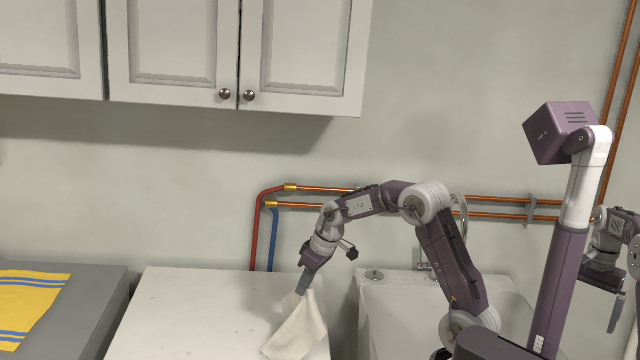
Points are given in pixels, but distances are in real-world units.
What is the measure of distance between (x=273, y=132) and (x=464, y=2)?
713 millimetres

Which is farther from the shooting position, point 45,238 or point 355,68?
point 45,238

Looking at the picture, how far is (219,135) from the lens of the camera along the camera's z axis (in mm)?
1896

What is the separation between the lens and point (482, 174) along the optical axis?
1.989 metres

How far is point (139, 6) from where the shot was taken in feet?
4.720

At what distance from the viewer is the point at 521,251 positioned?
2100mm

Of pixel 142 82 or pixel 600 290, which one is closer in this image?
pixel 142 82

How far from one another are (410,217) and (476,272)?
0.182 m

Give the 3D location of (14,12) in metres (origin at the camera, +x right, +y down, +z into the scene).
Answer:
(-0.741, -0.407, 1.429)

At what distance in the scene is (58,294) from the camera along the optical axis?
1794mm

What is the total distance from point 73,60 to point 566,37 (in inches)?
56.86

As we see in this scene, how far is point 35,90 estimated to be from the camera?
1.496 m

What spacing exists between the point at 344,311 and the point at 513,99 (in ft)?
3.107

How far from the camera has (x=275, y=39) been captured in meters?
1.482

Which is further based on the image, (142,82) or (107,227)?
(107,227)

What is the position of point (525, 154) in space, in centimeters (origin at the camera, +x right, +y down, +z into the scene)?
(68.8, -8.5, 197.2)

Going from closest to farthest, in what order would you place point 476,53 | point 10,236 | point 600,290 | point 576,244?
1. point 576,244
2. point 476,53
3. point 10,236
4. point 600,290

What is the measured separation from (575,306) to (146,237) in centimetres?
157.8

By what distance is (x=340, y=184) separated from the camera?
6.483 feet

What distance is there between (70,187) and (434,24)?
50.38 inches

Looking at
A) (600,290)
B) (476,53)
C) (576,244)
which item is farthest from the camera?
(600,290)

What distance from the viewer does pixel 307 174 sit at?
1.958m

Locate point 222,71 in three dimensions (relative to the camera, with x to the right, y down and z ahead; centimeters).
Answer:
(-24.9, -27.7, 150.3)
